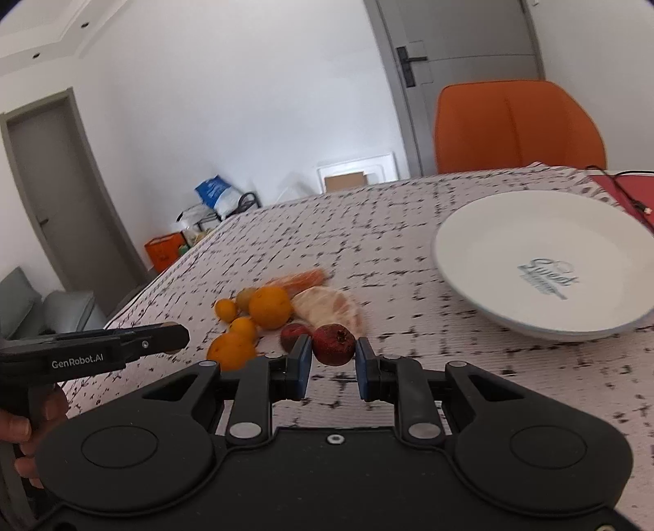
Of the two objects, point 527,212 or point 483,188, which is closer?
point 527,212

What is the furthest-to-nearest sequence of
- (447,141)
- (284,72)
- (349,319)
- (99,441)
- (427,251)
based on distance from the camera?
(284,72) → (447,141) → (427,251) → (349,319) → (99,441)

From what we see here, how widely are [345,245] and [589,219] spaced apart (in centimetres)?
26.6

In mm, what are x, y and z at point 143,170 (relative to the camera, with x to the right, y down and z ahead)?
(-1561, -815, 2029)

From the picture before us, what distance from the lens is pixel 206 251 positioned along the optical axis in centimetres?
48.3

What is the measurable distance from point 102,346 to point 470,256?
10.87 inches

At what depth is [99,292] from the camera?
2.029 meters

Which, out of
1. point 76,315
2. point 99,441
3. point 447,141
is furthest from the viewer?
point 76,315

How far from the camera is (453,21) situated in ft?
3.560

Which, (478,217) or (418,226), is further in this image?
(418,226)

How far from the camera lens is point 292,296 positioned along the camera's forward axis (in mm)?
285

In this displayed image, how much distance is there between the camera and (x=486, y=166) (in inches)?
24.44

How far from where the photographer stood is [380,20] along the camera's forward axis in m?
1.178

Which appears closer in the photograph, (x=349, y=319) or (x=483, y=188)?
(x=349, y=319)

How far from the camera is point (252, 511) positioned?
35 mm

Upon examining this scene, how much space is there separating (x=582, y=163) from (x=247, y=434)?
83.4cm

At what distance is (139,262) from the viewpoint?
2.377 m

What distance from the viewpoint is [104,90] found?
166.1 centimetres

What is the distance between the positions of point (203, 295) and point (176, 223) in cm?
198.1

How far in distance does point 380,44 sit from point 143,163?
1957 millimetres

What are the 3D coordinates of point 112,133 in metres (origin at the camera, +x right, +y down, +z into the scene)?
(-1.892, -1.164, 1.883)

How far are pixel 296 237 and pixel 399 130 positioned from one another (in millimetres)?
1383

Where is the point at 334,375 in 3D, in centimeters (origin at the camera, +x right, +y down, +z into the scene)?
(-0.1, 7.2, 19.9)
